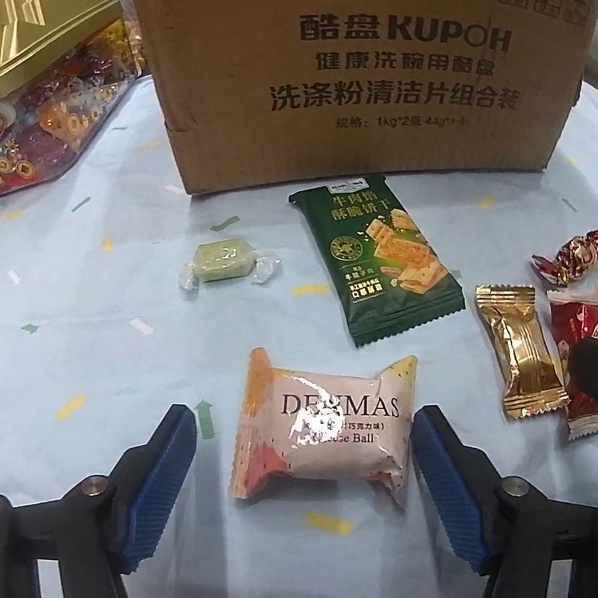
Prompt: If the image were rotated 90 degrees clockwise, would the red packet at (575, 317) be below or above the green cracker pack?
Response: Below

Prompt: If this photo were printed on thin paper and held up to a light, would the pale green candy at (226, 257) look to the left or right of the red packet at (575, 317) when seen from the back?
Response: Right

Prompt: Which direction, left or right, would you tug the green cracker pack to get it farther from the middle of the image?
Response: Right

